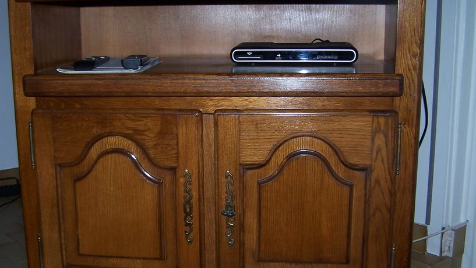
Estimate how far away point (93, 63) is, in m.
1.502
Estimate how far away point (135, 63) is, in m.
1.508
